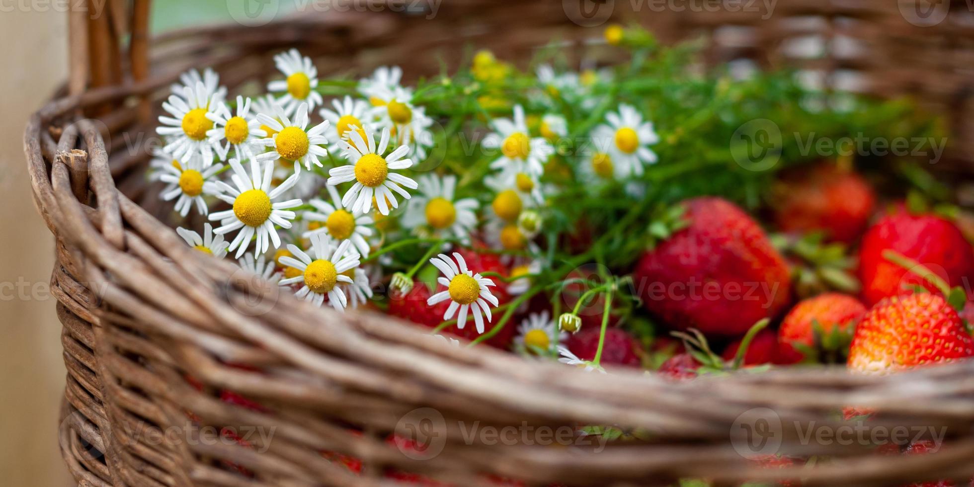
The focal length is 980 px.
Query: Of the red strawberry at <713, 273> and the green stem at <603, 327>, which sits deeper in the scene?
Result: The red strawberry.
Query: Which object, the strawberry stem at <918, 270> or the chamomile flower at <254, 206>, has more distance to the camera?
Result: The strawberry stem.
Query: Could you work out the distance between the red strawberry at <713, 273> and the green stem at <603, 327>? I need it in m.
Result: 0.056 m.
